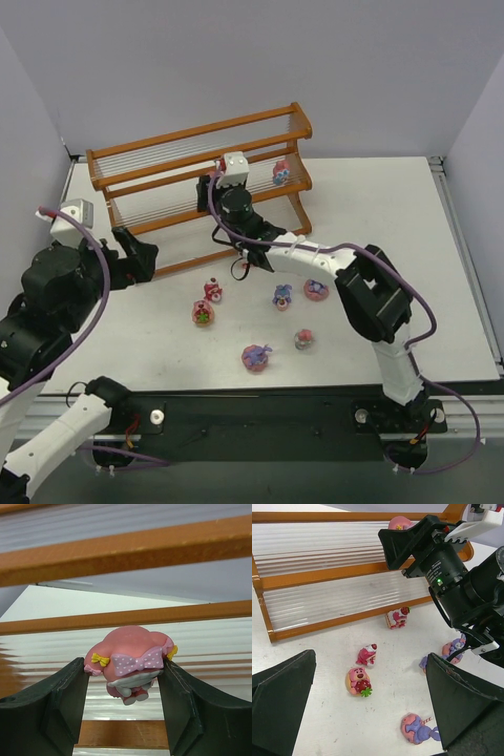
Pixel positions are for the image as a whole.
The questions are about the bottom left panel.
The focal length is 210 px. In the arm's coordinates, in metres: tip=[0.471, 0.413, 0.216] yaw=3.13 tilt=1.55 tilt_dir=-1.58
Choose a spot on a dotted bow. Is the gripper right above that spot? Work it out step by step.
Dotted bow: pixel (125, 664)
Where the gripper would land: (120, 655)
Error right in the picture ≈ 0.008 m
Error up in the picture ≈ -0.024 m
Picture right, in the arm's axes = (cos(yaw), sin(yaw)) = (cos(3.13), sin(3.13)) = (-1.000, 0.012)
Picture up, in the arm's axes = (-sin(yaw), cos(yaw)) = (-0.012, -1.000)
Move = error right * picture right + error up * picture up = 0.008 * (-1.000, 0.012) + (-0.024) * (-0.012, -1.000) = (-0.008, 0.024) m
Target = tip + move = (0.471, 0.413) + (-0.008, 0.024) = (0.463, 0.437) m
Distance to move = sqrt((-0.008)^2 + 0.024^2) = 0.025 m
Lined up (within 0.02 m)? 0.025 >= 0.02, so no
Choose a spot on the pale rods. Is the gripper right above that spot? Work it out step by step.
Pale rods: pixel (231, 635)
Where the gripper would land: (120, 655)
Error right in the picture ≈ 0.102 m
Error up in the picture ≈ 0.048 m
Picture right, in the arm's axes = (cos(yaw), sin(yaw)) = (cos(3.13), sin(3.13)) = (-1.000, 0.012)
Picture up, in the arm's axes = (-sin(yaw), cos(yaw)) = (-0.012, -1.000)
Move = error right * picture right + error up * picture up = 0.102 * (-1.000, 0.012) + 0.048 * (-0.012, -1.000) = (-0.103, -0.047) m
Target = tip + move = (0.471, 0.413) + (-0.103, -0.047) = (0.368, 0.366) m
Distance to move = sqrt((-0.103)^2 + (-0.047)^2) = 0.113 m
Lined up (within 0.02 m)? 0.113 >= 0.02, so no
